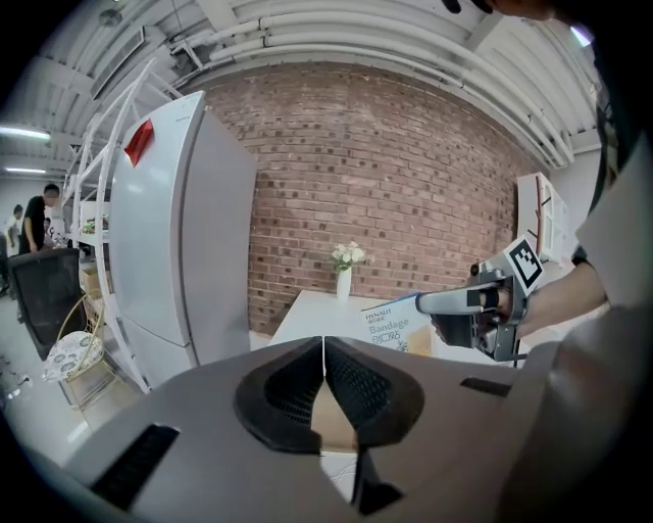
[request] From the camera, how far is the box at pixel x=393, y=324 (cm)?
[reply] Maybe 18.4 centimeters.
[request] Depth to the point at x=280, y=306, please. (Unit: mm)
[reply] The camera is 1014 millimeters from the point at x=280, y=306.
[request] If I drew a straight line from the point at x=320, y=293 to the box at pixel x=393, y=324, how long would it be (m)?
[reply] Around 0.798 meters.
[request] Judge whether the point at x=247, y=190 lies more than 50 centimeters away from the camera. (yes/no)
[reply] Yes.
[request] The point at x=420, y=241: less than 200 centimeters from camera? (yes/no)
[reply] Yes.
